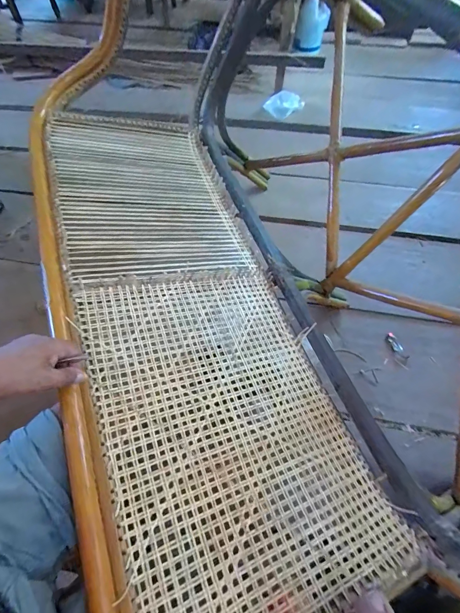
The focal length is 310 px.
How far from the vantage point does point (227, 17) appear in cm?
76.0

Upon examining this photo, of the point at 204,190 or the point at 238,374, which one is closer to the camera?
the point at 238,374

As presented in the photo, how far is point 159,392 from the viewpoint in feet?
1.47

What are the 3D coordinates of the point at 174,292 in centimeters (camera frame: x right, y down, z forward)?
(-9.7, -2.5, 55.6)

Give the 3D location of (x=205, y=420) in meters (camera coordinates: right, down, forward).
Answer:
(-0.035, 0.160, 0.443)

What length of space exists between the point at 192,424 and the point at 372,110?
181.6 cm

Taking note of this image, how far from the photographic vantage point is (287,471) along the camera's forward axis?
1.423 ft

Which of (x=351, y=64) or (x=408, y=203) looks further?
(x=351, y=64)

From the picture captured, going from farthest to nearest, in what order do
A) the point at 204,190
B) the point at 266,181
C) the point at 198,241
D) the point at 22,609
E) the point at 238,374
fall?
the point at 266,181, the point at 204,190, the point at 198,241, the point at 238,374, the point at 22,609

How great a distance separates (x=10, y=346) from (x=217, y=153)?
0.67 meters

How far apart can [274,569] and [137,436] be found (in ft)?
0.72

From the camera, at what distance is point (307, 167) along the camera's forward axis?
1.13 meters

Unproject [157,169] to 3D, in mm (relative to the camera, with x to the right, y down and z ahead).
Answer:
(-174, -327, 750)

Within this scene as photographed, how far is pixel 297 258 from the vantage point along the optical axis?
106.9 centimetres

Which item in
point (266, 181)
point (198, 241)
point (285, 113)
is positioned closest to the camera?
point (198, 241)

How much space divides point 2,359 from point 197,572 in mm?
312

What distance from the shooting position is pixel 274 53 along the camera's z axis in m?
1.49

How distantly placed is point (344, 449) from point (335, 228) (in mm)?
531

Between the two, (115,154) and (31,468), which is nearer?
(31,468)

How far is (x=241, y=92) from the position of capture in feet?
5.18

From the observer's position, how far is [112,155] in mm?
714

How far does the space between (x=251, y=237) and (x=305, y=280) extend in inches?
6.90

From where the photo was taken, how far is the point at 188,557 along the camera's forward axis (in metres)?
0.35
